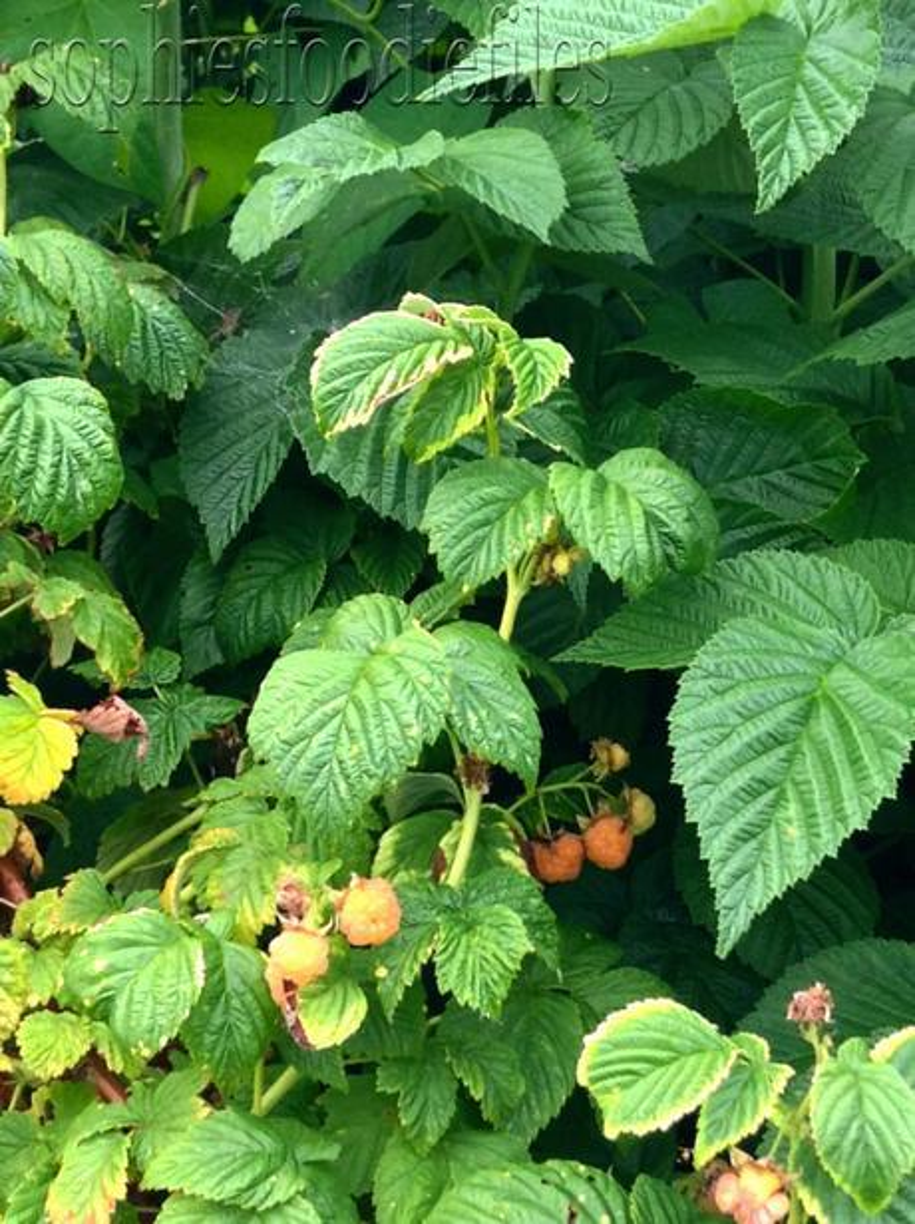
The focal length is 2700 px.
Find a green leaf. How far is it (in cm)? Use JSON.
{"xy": [721, 604], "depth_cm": 80.9}
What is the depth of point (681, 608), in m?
0.815
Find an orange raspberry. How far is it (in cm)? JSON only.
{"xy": [368, 912], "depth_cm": 73.4}
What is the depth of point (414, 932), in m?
0.763
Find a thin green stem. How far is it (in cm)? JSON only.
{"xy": [152, 846], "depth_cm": 89.2}
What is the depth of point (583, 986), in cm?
83.6
